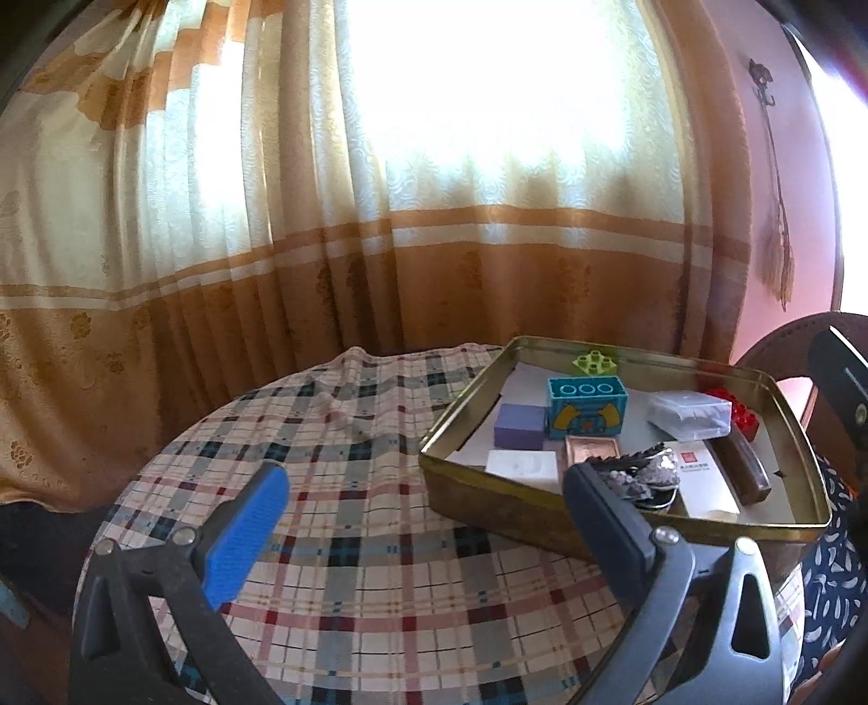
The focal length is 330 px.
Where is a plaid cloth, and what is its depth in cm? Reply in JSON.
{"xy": [372, 598], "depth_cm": 15.8}
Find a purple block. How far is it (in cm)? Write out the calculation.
Location: (519, 427)
Edge pixels: (495, 425), (545, 429)
Size in pixels = sqrt((545 - 495)^2 + (429 - 425)^2) = 50 px
Actual size ≈ 3.9 cm
Distance from the camera = focal length * actual size / size in pixels = 330 * 3.9 / 50 = 25.7 cm
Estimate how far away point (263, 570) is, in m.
0.173
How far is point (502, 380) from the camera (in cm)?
32.7
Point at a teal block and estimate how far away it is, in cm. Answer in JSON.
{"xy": [583, 405], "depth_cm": 23.2}
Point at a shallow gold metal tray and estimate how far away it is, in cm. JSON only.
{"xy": [462, 493], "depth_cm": 18.9}
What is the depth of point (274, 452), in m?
0.284
